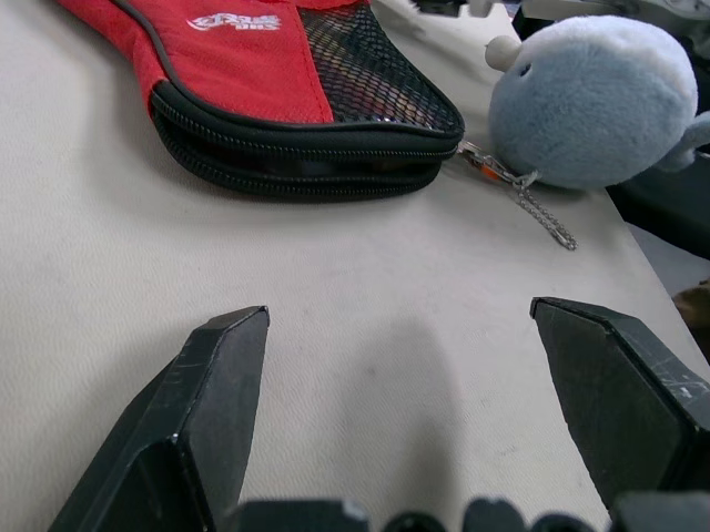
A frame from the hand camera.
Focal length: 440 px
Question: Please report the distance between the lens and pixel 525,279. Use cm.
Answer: 15.9

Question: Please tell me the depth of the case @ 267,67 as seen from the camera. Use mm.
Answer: 153

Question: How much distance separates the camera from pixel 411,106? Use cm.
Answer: 16.2

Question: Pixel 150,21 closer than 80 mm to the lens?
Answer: No

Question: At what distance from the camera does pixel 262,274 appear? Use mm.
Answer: 123

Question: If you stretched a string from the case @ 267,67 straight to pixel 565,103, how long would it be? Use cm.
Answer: 11.0

